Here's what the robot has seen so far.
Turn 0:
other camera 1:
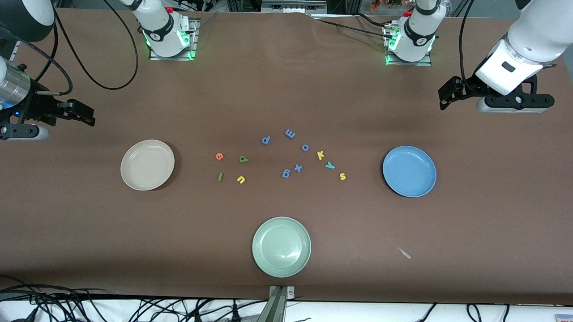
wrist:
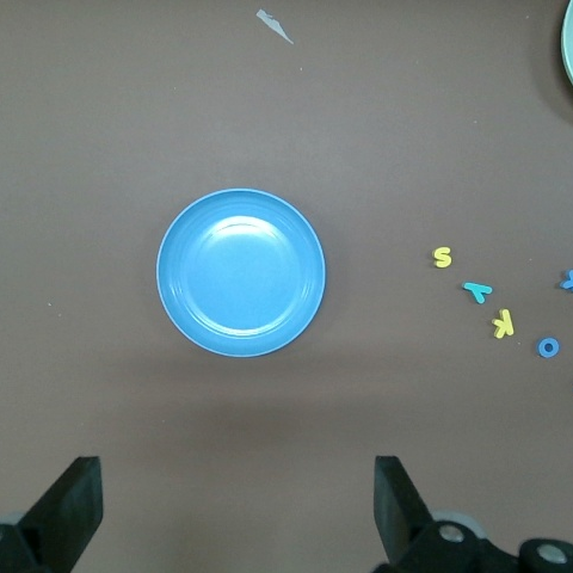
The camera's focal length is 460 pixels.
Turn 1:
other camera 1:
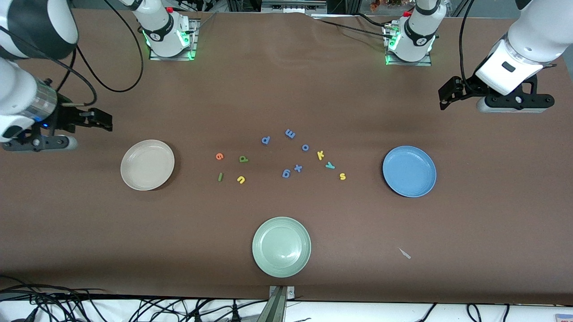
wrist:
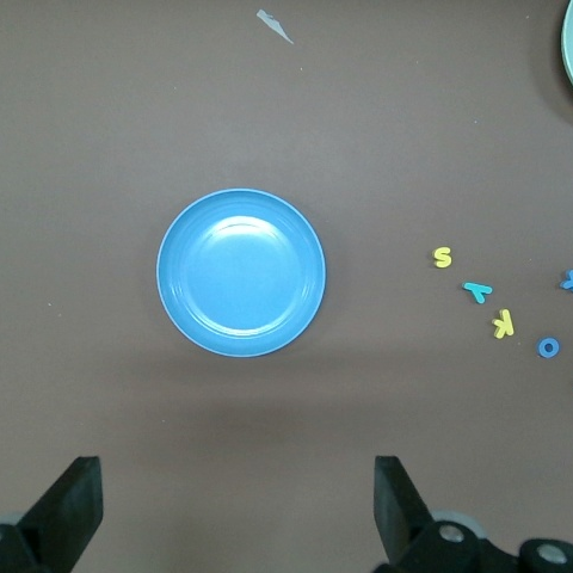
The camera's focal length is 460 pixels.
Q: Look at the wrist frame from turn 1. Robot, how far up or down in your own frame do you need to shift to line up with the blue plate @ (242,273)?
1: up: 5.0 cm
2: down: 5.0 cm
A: 1
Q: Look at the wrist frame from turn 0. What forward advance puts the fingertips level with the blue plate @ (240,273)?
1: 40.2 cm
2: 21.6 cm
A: 1
